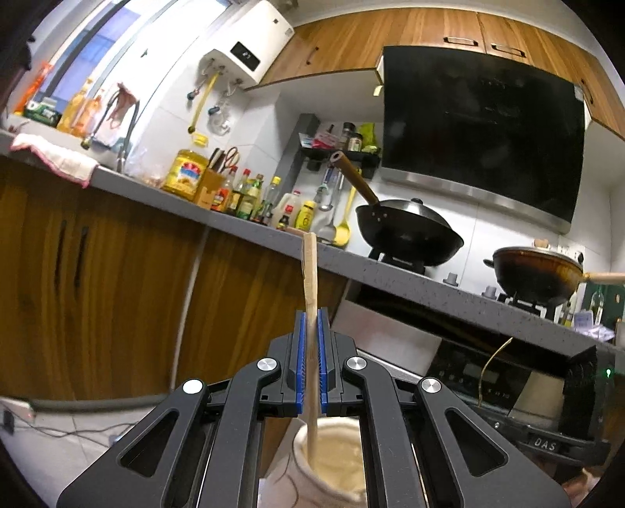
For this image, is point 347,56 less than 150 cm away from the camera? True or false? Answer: True
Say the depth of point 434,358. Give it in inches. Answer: 13.4 in
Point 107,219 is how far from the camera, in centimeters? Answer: 41.8 cm
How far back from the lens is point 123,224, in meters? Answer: 0.460 m
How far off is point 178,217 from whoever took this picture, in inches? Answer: 23.5 in
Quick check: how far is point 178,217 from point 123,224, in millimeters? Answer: 169 mm
